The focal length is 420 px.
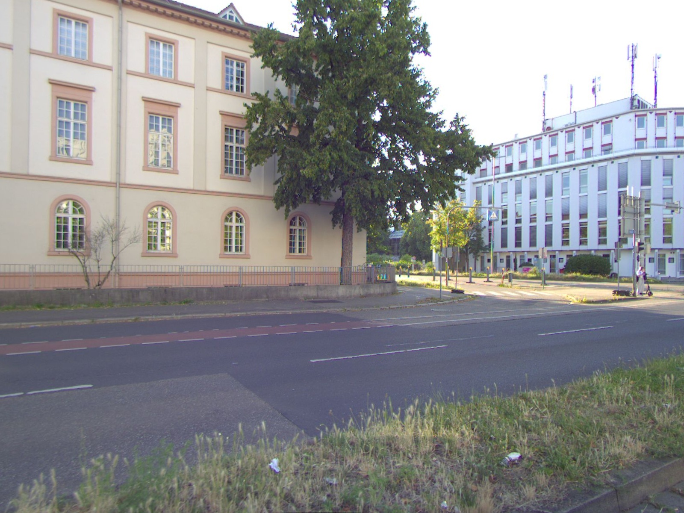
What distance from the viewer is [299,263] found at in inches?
899

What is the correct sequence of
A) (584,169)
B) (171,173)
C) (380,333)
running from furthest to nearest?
(584,169), (171,173), (380,333)

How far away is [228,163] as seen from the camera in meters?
21.1

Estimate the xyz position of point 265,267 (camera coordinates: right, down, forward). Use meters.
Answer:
(-3.98, 0.57, 21.78)

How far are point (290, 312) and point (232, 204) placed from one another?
30.1 ft

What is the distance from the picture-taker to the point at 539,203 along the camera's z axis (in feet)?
216

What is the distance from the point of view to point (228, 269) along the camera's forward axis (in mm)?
20608

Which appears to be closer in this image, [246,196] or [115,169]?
[115,169]

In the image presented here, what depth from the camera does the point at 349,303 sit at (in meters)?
16.2

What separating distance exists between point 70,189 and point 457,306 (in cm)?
1646

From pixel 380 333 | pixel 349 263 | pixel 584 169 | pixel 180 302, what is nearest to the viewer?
pixel 380 333

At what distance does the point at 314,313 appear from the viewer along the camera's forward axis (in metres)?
13.7

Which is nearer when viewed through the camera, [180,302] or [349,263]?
[180,302]

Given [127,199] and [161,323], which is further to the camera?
[127,199]

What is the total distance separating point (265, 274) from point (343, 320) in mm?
11074

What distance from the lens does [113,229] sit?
18.0m

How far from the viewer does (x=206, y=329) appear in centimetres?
969

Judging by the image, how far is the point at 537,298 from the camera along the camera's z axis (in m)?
21.2

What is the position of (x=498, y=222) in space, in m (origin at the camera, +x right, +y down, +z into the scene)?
(25.95, -5.35, 71.21)

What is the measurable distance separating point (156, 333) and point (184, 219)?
11.6 m

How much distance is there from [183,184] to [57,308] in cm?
878

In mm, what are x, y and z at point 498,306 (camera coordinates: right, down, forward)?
(5932, 1850, 16297)

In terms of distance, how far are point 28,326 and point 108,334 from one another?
2.99m
